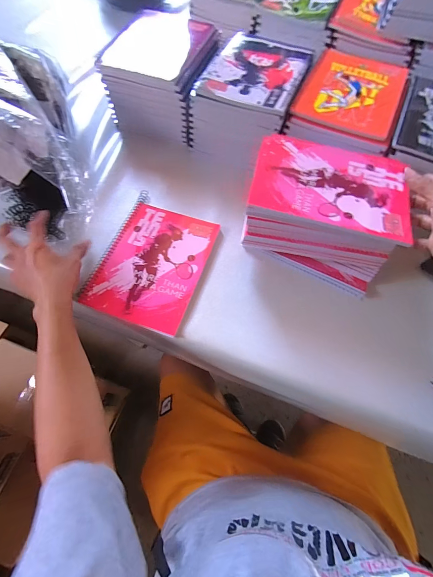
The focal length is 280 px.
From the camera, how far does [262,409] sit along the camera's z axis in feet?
3.641

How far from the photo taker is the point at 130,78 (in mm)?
482

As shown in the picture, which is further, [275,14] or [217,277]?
[275,14]

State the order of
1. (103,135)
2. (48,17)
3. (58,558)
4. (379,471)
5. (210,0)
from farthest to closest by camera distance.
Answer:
1. (48,17)
2. (210,0)
3. (103,135)
4. (379,471)
5. (58,558)

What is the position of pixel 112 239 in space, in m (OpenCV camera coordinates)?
(-0.165, -0.077, 0.448)

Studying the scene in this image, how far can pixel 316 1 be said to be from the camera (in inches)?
22.81

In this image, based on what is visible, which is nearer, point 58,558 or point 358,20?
point 58,558

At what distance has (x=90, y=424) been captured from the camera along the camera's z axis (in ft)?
1.010

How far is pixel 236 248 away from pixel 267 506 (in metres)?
0.353

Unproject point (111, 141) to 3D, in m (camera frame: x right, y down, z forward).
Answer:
(-0.205, -0.285, 0.549)

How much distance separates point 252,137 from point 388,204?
244 millimetres

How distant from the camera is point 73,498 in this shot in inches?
9.29

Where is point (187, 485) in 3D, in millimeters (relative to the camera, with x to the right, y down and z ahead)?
(-46, 312, 445)

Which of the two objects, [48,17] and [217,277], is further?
[48,17]

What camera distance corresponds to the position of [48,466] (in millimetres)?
281

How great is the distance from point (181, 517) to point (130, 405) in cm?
70.6

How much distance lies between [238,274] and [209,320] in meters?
0.087

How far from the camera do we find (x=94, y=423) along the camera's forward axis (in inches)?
12.36

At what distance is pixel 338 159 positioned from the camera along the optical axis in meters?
0.400

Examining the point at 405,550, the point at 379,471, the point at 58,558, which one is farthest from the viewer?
the point at 379,471

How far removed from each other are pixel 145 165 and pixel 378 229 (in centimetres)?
43.0

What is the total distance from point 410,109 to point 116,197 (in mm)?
489

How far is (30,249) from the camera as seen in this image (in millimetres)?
360
